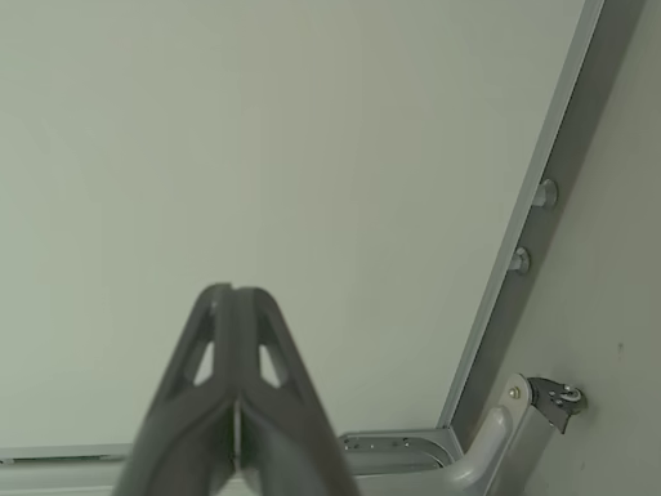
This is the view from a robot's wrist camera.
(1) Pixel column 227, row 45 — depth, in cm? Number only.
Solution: 57.3
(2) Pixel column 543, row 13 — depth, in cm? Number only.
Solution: 62.0
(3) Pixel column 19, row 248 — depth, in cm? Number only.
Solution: 63.1
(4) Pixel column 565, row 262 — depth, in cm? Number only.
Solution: 78.2
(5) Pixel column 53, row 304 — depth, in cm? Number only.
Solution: 68.0
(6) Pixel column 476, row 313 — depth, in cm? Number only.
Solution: 82.5
